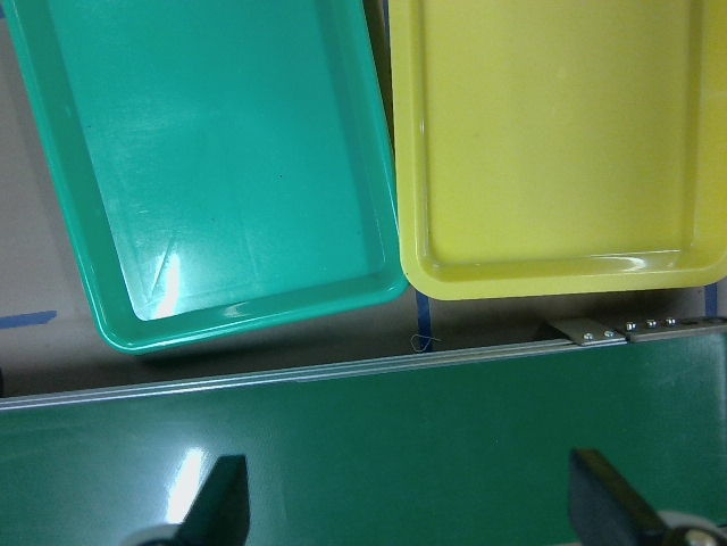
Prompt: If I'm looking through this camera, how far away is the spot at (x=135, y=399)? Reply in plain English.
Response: 14.6in.

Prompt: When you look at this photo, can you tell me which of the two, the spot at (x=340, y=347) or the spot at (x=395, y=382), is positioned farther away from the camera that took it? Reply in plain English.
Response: The spot at (x=340, y=347) is farther.

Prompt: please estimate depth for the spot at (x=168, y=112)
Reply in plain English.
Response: 15.9in, roughly.

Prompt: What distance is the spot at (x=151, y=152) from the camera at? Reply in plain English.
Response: The spot at (x=151, y=152) sits about 16.1in away.

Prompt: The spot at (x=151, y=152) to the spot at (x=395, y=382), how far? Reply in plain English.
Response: Approximately 10.0in.

